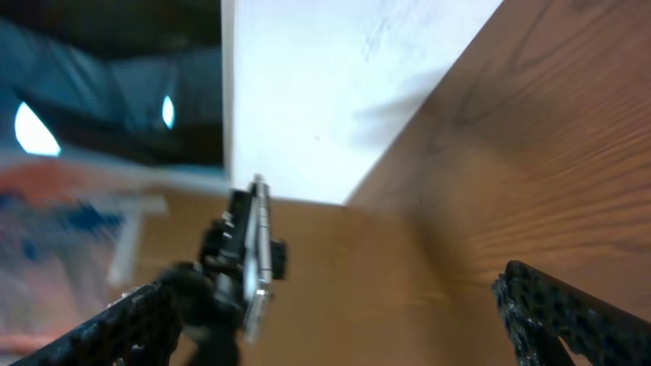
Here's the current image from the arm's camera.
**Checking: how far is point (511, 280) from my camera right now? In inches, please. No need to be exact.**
3

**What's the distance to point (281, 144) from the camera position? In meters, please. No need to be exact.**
0.78

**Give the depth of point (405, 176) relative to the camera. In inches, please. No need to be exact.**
26

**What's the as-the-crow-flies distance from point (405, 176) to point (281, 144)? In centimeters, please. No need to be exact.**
30

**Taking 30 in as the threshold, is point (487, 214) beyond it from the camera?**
No.

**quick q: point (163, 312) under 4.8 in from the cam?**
Yes.

